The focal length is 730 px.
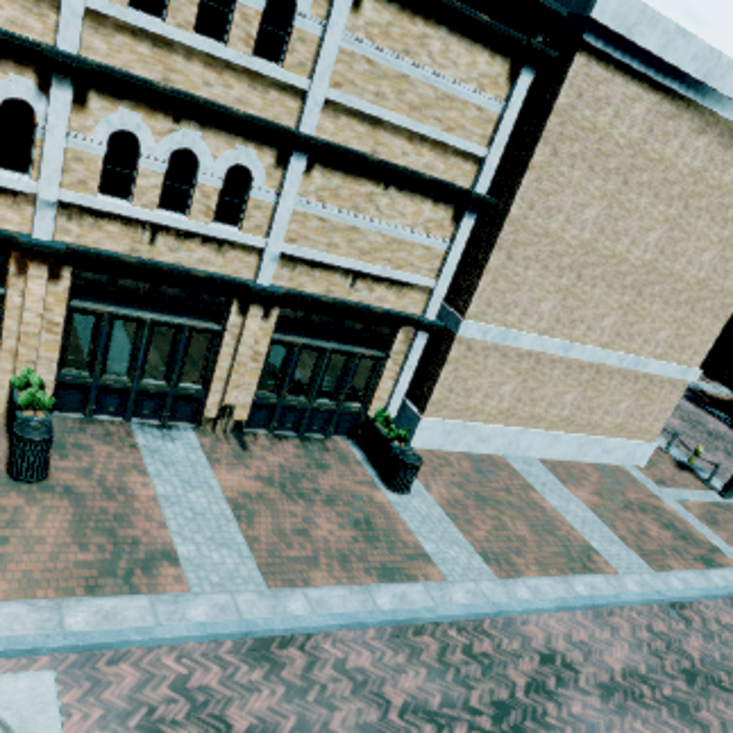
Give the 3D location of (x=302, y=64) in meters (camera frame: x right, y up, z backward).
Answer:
(-1.04, 4.97, -13.27)

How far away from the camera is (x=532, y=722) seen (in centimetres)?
1078

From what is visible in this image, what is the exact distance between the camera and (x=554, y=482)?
19433mm

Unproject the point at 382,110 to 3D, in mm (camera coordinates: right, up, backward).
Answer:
(322, 4538, -14112)

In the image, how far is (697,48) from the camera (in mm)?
16256

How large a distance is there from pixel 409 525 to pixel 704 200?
1131 centimetres

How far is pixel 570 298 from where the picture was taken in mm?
18417

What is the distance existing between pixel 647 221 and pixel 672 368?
5.14 meters

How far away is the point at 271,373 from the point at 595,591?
8.45 m

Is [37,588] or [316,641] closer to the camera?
[37,588]

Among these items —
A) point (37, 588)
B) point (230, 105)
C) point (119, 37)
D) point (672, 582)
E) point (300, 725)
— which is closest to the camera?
point (300, 725)

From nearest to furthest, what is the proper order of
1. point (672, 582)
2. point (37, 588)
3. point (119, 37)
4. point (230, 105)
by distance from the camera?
point (37, 588) → point (119, 37) → point (230, 105) → point (672, 582)

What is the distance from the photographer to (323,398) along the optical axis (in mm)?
16928

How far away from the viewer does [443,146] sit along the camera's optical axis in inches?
592

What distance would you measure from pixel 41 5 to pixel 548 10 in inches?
341

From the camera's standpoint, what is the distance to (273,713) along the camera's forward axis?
30.7 ft

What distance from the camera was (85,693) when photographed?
8750 mm

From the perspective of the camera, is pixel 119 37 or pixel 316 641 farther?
pixel 119 37

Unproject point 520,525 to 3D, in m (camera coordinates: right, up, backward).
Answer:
(3.63, -3.76, -16.52)

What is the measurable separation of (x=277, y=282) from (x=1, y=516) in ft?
21.8

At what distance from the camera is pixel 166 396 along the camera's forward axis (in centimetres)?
1509

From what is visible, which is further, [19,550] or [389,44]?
[389,44]

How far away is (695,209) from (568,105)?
524 centimetres
